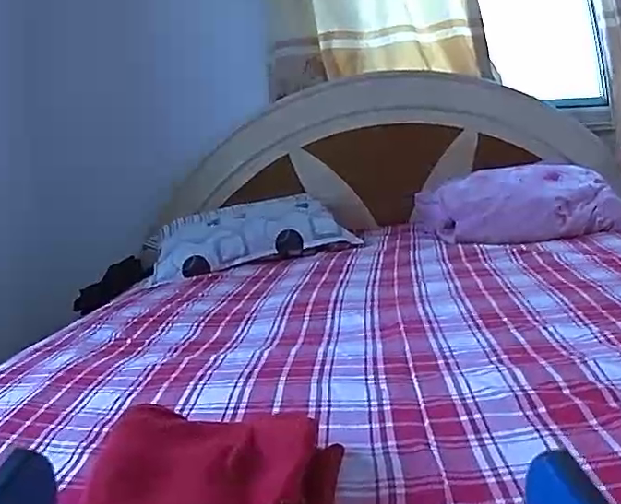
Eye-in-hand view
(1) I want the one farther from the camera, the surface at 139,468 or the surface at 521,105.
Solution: The surface at 521,105.
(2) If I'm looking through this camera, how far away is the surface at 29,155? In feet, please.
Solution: Approx. 6.8 feet.
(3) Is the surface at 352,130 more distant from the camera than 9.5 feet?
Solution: No.
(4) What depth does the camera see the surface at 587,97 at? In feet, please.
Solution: Approx. 6.1 feet.
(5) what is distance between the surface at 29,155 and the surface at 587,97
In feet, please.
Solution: Approx. 7.2 feet.
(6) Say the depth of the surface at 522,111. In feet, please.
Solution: Approx. 5.9 feet.
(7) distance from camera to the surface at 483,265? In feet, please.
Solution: Approx. 3.9 feet.
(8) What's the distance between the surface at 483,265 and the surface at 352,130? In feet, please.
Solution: Approx. 2.9 feet.
